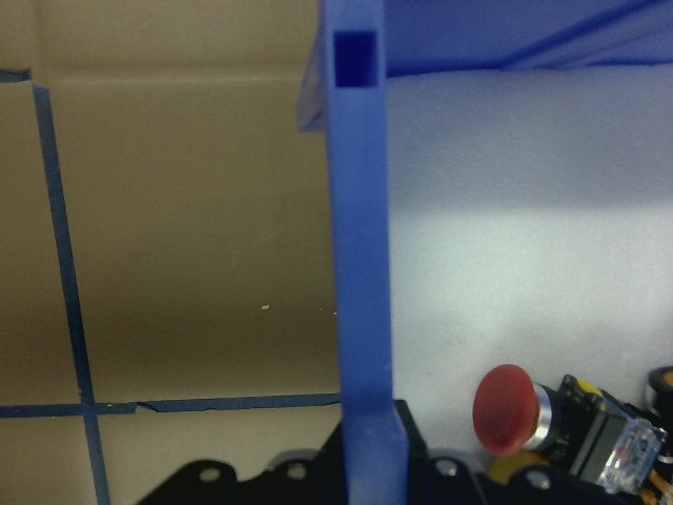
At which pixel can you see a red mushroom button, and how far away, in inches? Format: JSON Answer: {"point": [505, 409], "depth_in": 9}
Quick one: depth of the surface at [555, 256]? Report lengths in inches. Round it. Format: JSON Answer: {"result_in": 9}
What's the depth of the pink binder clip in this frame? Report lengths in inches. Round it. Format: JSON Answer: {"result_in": null}
